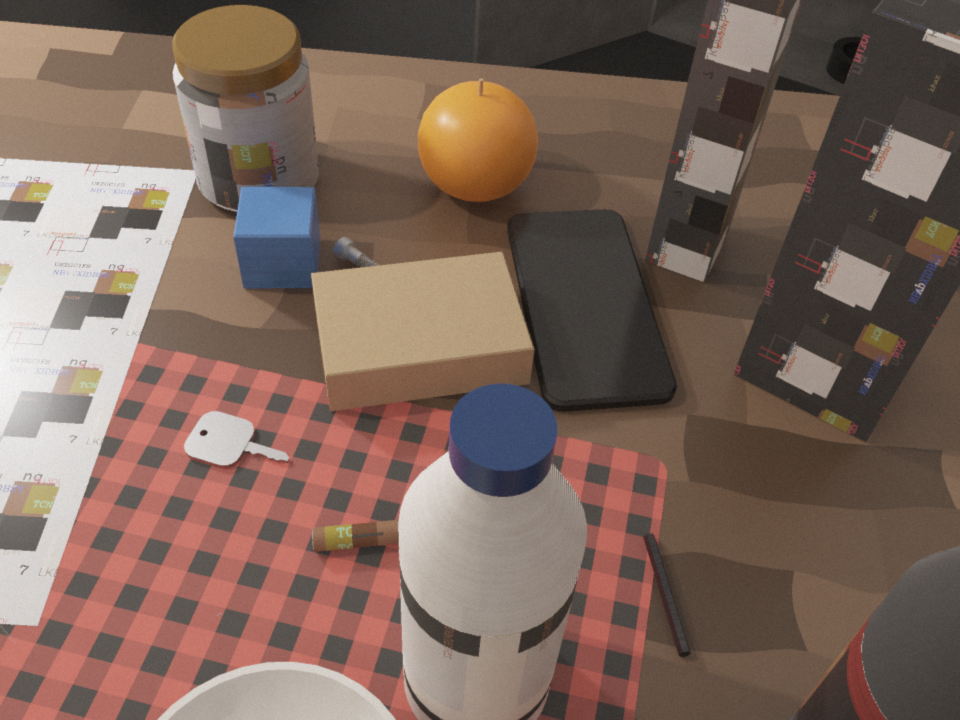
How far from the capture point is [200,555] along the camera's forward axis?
0.434 m

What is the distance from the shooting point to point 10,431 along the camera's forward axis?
47.2 centimetres

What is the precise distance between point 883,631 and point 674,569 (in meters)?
0.162

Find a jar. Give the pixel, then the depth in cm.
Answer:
(245, 102), 51.7 cm

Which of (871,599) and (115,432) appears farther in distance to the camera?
(115,432)

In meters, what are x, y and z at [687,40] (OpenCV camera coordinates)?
(0.455, -0.700, 2.155)

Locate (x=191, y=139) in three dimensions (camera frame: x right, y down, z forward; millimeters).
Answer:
(-161, -123, 548)

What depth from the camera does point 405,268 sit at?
0.514 m

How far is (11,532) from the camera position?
1.433 ft

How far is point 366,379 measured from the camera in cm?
47.4

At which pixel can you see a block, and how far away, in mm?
[277, 237], 511 mm

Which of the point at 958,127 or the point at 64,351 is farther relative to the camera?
the point at 64,351

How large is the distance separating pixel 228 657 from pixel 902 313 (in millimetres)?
323

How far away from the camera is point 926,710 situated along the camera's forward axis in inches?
10.48

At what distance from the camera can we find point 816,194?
0.418 meters

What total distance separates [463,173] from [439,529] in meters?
0.307

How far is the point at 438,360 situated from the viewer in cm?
47.5

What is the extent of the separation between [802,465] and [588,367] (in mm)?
115

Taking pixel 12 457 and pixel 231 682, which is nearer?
pixel 231 682
